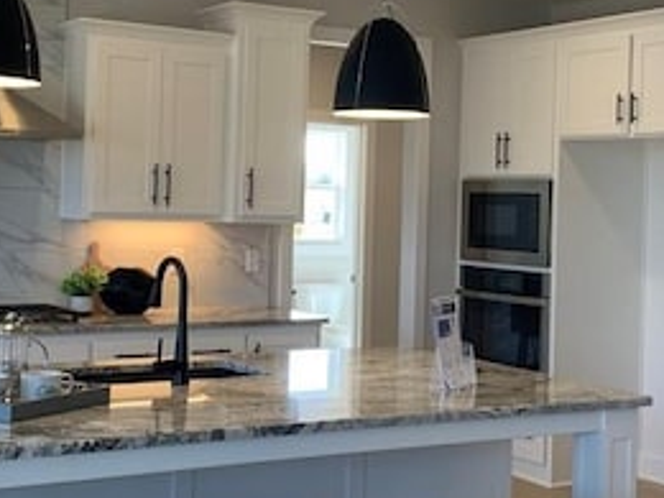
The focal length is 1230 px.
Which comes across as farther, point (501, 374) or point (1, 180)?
point (1, 180)

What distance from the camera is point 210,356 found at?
13.7 feet

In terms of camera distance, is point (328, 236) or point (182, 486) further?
point (328, 236)

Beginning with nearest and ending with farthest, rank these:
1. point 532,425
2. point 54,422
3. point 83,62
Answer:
point 54,422, point 532,425, point 83,62

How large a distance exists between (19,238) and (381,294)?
140 inches

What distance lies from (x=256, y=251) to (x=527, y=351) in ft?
4.95

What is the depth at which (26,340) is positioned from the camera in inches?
193

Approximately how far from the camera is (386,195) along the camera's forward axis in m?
8.67

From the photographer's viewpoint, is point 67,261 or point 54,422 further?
point 67,261

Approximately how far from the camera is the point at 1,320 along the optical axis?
5259 millimetres

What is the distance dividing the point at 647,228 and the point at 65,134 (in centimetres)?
317

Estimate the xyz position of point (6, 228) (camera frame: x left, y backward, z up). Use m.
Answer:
(1.50, -5.64, 0.10)

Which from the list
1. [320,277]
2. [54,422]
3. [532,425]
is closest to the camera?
[54,422]

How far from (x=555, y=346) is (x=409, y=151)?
54.4 inches

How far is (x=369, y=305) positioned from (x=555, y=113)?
9.02 ft

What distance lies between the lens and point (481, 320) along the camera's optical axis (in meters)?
6.81

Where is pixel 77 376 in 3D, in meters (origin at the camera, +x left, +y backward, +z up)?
(0.73, -3.52, -0.36)

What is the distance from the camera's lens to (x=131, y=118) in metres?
5.57

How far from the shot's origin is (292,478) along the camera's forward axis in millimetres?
3709

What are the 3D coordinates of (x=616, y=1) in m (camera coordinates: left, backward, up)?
(-1.61, -6.87, 1.40)

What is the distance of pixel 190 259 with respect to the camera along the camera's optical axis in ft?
20.1

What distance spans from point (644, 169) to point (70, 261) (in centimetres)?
307

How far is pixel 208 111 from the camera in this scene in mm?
5782
